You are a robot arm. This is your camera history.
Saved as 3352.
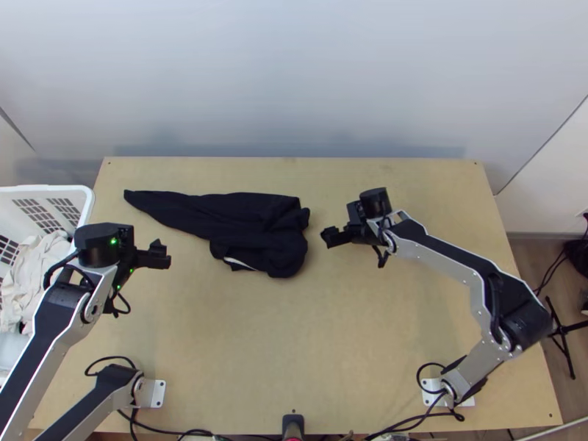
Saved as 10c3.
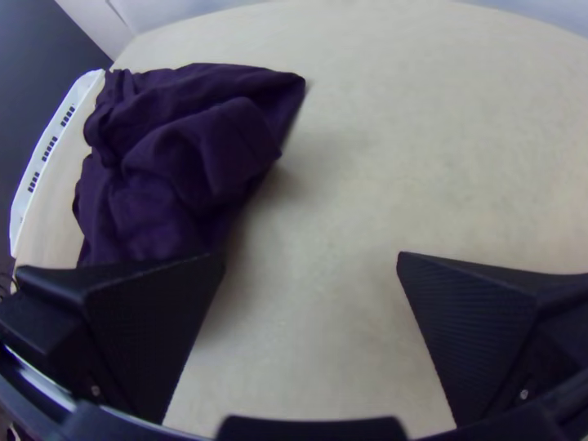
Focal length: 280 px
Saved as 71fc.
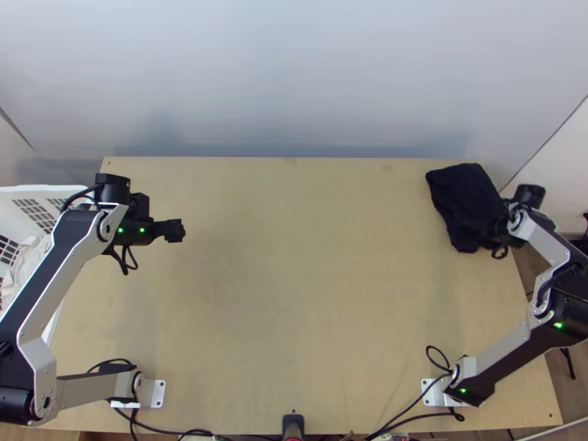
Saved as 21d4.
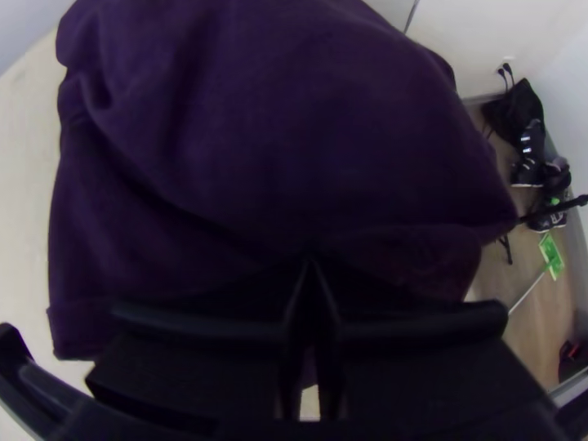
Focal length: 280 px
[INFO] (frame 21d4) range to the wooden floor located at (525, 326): 88.7 centimetres
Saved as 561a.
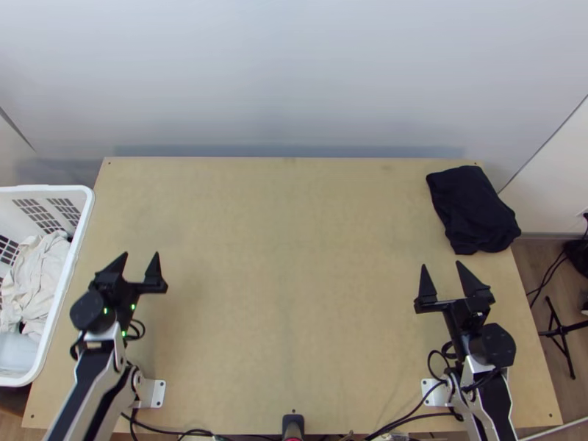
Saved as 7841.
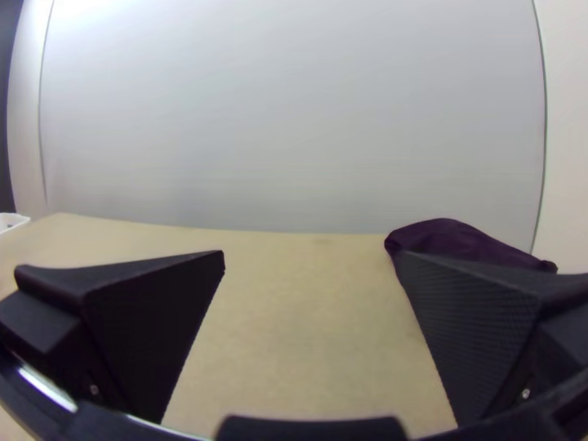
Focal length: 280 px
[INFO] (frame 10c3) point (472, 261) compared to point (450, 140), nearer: point (472, 261)
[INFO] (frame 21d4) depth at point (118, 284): 11.8 centimetres
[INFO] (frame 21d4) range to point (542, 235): 94.9 centimetres
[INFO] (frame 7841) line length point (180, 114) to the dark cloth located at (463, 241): 71.0 centimetres
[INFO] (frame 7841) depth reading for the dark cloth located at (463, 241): 35.7 centimetres
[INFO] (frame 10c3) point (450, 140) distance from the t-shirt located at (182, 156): 16.3 centimetres
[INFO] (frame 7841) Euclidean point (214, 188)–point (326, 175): 29.1 centimetres
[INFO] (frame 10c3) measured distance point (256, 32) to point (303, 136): 19.0 centimetres
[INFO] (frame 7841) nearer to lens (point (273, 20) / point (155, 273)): point (155, 273)
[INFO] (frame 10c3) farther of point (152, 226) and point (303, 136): point (303, 136)
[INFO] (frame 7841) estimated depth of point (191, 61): 62.1 centimetres
